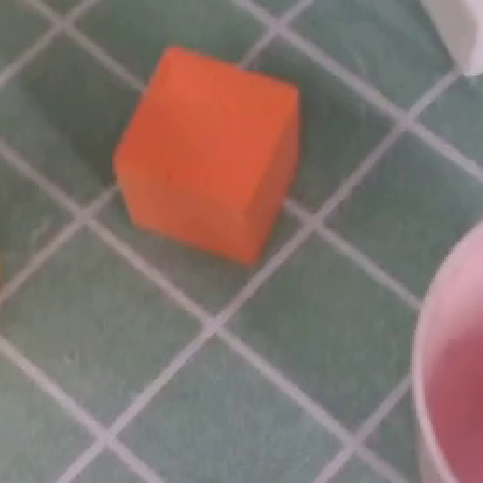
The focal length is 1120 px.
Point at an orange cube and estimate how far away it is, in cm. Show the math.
Position in the image: (206, 157)
Edges: (177, 238), (240, 68)
Size in pixels = sqrt((240 - 177)^2 + (238 - 68)^2) = 181 px
Real size ≈ 4.9 cm
Distance = focal length * real size / size in pixels = 1120 * 4.9 / 181 = 30.3 cm
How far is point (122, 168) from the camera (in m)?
0.281
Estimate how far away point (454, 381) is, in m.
0.286
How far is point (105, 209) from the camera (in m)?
0.315
